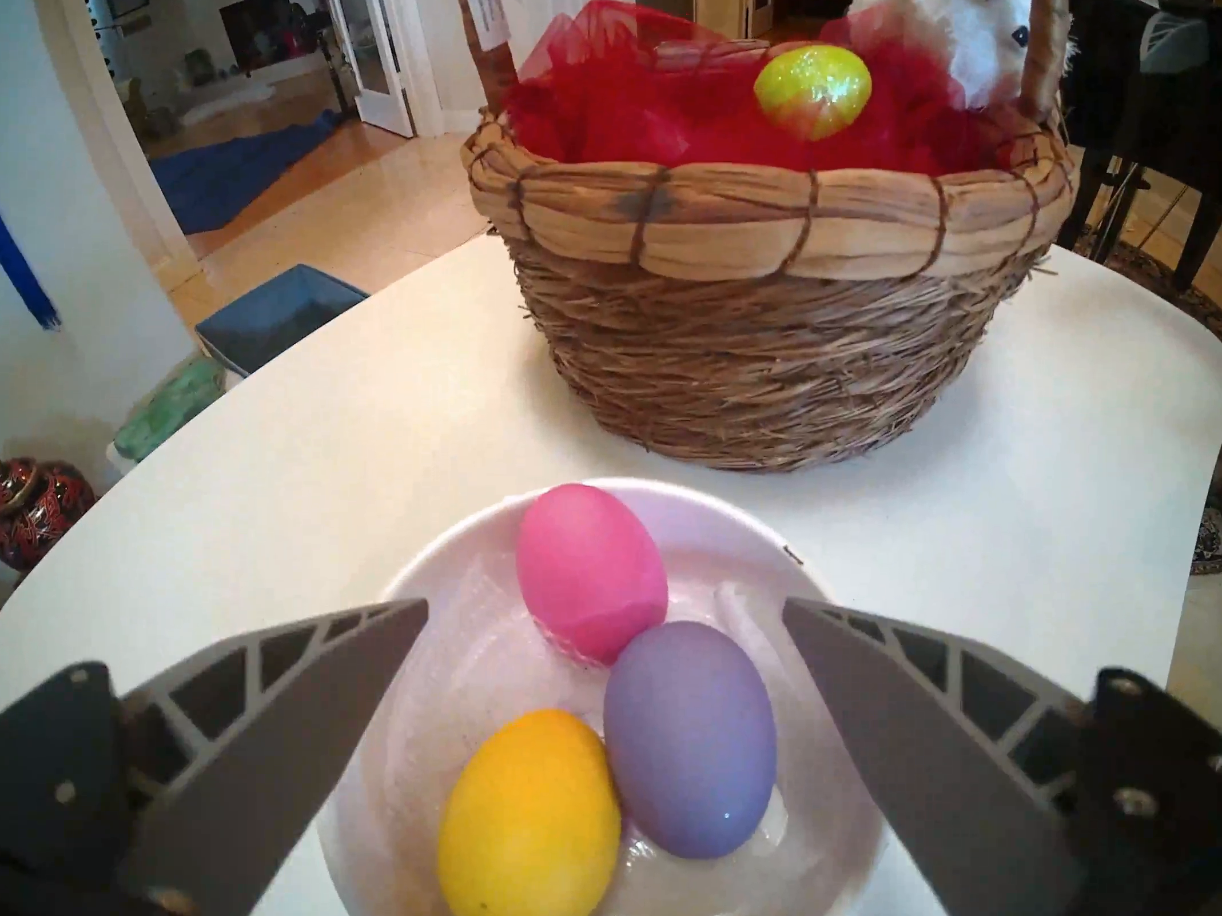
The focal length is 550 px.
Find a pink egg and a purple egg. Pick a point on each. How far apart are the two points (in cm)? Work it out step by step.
Pink egg: at (589, 582), depth ≈ 14.4 cm
Purple egg: at (689, 739), depth ≈ 11.8 cm
Gap across the image ≈ 3.6 cm
Depth gap = 14.4 - 11.8 = 2.6 cm
Straight-line distance = √(gap across the image² + depth gap²) = √(3.6² + 2.6²) = 4.4 cm
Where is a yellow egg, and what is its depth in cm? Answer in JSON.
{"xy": [529, 825], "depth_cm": 10.8}
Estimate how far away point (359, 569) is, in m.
0.22
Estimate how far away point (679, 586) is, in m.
0.18
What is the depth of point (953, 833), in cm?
6.4
